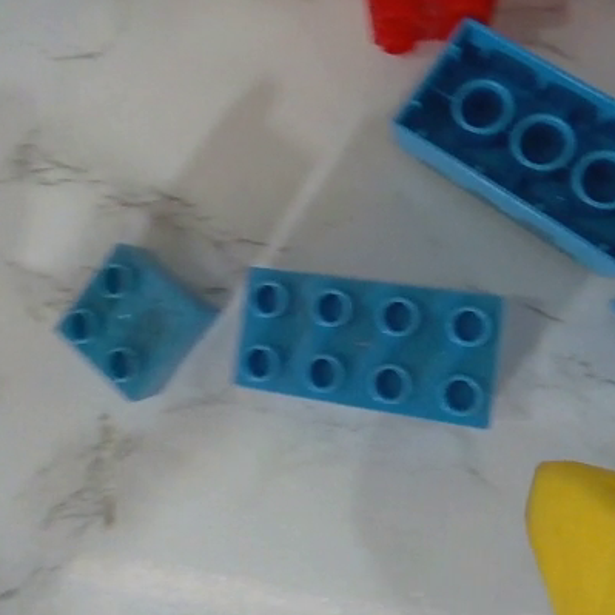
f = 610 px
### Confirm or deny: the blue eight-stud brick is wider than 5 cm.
Nope

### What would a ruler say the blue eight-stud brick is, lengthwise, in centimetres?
6.2 cm

